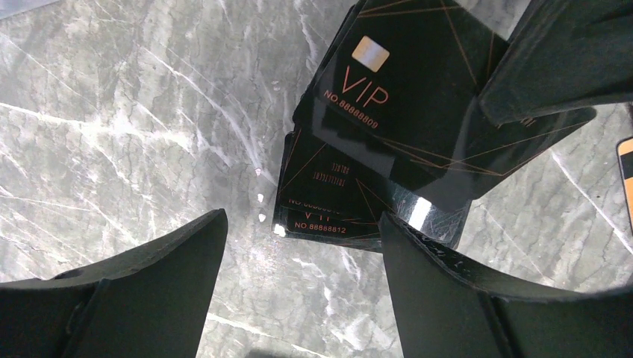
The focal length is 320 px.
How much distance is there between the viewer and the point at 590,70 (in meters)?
0.088

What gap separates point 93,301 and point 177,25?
12.1 cm

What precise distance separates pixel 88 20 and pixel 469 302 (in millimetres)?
178

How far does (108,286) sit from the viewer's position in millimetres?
65

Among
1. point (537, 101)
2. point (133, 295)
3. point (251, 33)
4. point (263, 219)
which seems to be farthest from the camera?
point (263, 219)

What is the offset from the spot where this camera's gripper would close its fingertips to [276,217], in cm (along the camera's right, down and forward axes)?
(-1.3, 0.1, 1.1)

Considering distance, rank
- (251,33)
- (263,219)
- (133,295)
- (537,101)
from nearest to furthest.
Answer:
1. (133,295)
2. (537,101)
3. (251,33)
4. (263,219)

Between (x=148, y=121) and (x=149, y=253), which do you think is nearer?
(x=149, y=253)

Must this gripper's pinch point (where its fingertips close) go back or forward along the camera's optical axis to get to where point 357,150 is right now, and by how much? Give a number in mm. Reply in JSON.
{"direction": "back", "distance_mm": 20}

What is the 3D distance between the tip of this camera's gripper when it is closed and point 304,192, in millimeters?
12

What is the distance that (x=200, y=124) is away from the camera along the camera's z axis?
0.496 ft

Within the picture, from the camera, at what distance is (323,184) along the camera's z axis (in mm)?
148

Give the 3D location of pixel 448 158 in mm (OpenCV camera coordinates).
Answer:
(51, -9, 123)

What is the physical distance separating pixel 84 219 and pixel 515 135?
20.4cm

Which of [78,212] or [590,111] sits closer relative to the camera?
[590,111]

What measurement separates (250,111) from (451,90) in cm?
8.6

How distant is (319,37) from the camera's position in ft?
0.455

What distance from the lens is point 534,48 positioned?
0.090 m

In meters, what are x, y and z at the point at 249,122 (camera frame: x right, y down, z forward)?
(-0.031, -0.027, 0.150)

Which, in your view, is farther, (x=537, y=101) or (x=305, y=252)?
(x=305, y=252)

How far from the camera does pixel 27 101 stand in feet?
0.494

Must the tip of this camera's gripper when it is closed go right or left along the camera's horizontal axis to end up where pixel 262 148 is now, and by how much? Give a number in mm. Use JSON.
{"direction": "left", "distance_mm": 19}

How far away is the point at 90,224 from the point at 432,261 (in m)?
0.171

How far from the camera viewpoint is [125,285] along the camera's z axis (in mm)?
71

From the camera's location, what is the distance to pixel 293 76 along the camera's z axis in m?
0.144

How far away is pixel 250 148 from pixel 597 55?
0.419 feet

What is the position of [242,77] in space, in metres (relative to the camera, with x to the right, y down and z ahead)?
(-0.033, -0.046, 0.144)
